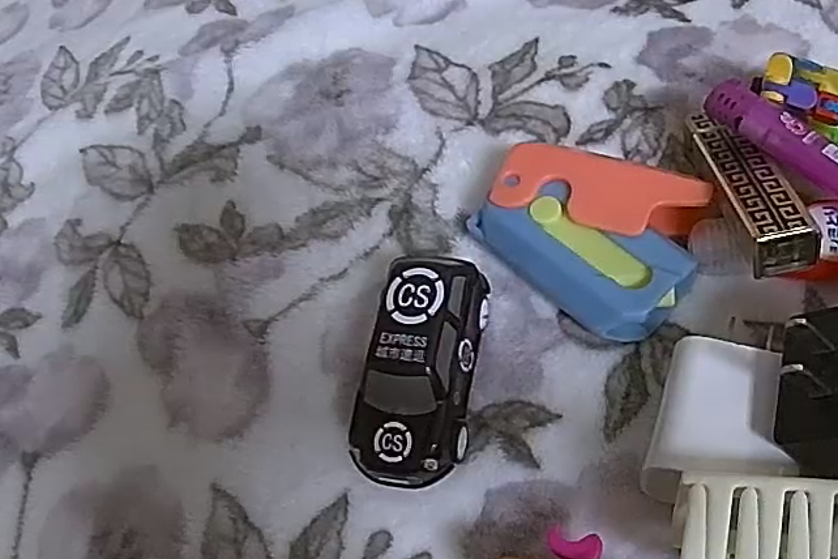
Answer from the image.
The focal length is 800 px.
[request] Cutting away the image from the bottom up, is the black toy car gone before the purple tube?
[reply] yes
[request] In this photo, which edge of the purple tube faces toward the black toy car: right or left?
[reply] left
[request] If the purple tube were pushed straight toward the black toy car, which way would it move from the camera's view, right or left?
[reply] left
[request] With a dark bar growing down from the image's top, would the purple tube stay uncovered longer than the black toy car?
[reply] no
